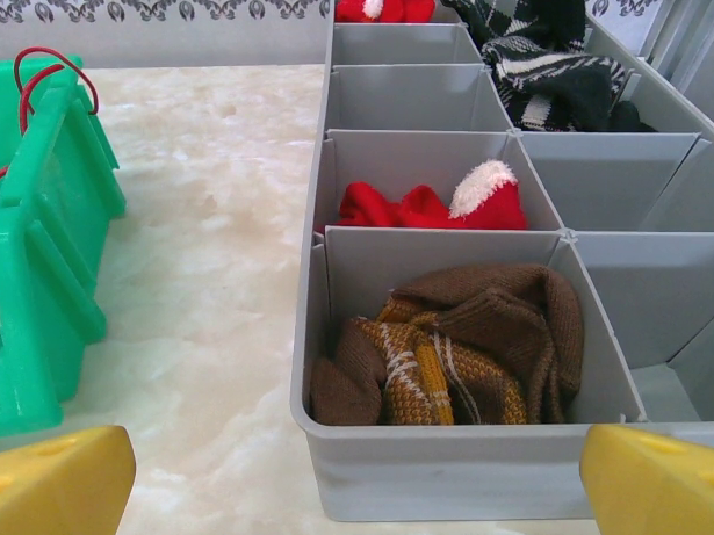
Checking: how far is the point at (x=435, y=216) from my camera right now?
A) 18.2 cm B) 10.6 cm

A

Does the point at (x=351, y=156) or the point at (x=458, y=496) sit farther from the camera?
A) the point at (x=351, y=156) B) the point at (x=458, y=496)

A

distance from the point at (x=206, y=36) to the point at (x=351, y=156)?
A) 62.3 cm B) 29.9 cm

B

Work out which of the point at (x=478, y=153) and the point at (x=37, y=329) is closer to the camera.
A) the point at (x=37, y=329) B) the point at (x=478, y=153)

A

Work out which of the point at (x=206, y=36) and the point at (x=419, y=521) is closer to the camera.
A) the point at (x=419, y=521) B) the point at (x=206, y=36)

A

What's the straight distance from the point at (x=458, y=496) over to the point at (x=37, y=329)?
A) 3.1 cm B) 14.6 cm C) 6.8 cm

B

